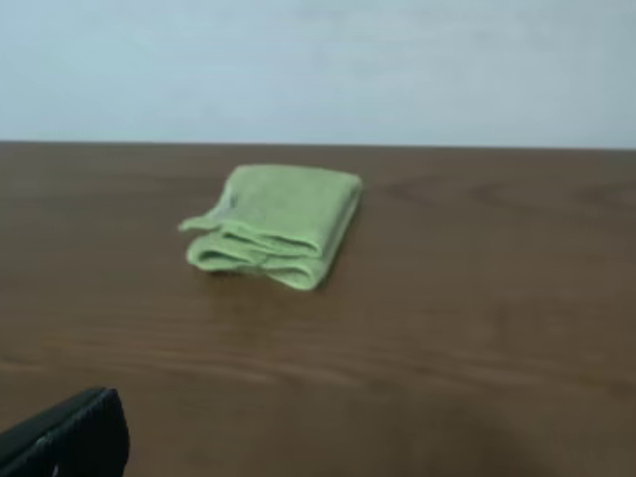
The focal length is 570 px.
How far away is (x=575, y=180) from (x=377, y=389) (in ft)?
1.11

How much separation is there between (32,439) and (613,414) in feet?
1.17

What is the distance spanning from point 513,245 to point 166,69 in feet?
1.49

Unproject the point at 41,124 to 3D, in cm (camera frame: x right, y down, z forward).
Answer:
(-34.9, -14.6, 76.3)

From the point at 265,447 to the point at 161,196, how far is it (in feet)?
1.10

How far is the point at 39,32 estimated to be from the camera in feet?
2.28

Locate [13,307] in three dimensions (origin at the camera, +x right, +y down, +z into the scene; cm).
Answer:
(-24.2, 5.5, 48.8)

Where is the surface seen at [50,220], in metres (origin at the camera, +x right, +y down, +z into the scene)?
(-0.260, -0.018, 0.593)

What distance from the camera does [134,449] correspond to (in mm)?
366

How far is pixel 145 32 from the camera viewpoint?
0.67m

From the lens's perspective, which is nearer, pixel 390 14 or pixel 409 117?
pixel 390 14

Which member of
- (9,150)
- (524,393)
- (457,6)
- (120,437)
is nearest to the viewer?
(120,437)

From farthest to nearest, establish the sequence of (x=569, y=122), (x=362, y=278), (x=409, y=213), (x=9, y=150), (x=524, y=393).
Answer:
(x=9, y=150)
(x=569, y=122)
(x=409, y=213)
(x=362, y=278)
(x=524, y=393)

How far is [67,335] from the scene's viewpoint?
17.96 inches

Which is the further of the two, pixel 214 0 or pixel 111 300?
pixel 214 0

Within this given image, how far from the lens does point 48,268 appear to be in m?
0.53

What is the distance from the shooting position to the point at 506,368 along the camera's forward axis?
384mm

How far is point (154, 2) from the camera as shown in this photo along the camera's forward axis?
650 mm

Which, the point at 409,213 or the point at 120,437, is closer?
the point at 120,437

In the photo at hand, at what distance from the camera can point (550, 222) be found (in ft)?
1.69

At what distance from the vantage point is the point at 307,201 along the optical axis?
51.1 centimetres

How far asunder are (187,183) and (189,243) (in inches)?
4.44

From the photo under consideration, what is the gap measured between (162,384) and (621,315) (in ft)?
1.10
